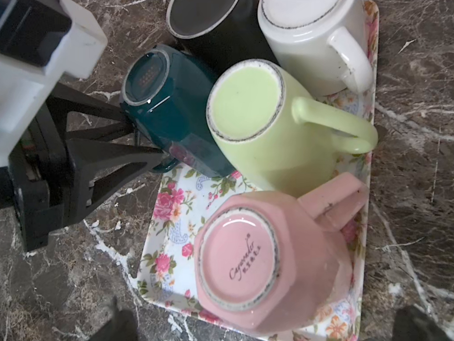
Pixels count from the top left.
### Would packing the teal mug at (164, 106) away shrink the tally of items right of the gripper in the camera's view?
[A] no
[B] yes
A

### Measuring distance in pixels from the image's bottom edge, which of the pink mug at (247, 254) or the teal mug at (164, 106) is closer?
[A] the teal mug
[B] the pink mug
B

